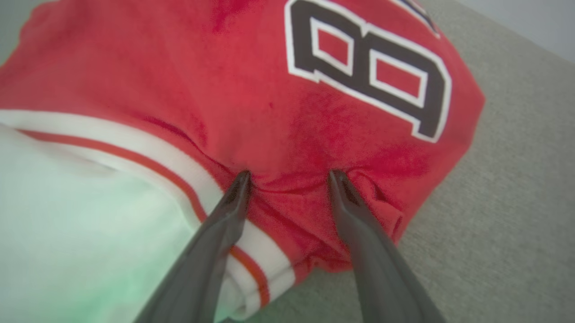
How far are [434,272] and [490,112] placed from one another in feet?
0.318

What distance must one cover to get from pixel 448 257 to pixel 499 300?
0.028m

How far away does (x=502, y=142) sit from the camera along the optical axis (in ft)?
0.364

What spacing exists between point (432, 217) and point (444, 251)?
0.015 m

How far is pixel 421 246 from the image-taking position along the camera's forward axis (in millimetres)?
91

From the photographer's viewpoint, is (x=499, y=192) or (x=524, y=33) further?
(x=524, y=33)

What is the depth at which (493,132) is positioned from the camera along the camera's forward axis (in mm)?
113

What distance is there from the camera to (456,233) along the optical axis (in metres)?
0.093

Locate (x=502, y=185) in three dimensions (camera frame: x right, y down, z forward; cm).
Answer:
(10.6, 0.7, 10.3)

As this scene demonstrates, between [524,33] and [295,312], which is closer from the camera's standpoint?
[295,312]

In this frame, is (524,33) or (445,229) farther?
(524,33)

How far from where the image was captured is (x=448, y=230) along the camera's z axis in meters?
0.093

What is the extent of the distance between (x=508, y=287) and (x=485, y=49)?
147mm

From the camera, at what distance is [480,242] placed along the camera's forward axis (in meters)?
0.093

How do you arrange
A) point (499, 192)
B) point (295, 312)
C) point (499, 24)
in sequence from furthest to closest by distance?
point (499, 24), point (499, 192), point (295, 312)

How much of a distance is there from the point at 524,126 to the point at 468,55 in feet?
0.179

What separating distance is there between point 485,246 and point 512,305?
2.6 centimetres

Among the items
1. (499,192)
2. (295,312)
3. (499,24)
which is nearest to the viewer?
(295,312)

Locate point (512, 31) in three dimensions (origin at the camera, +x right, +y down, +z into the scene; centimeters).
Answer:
(17.5, -10.9, 15.6)

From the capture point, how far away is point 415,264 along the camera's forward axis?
0.289 ft

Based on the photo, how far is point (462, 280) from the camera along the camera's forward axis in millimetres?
87

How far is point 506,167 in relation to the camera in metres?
0.106

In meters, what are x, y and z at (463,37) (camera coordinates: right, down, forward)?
(0.119, -0.091, 0.141)
